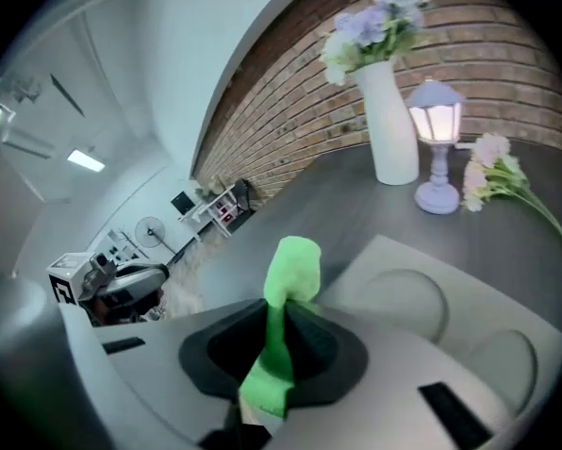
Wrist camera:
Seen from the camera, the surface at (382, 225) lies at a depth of 20.8 cm.
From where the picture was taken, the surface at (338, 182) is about 38.8 cm away.
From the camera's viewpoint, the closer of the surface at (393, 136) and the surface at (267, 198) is the surface at (393, 136).
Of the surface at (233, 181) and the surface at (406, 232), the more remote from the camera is the surface at (233, 181).
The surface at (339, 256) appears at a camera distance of 21.1 cm.
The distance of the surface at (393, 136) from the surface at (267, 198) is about 135.9 cm.
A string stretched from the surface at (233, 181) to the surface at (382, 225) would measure 189.0 cm.
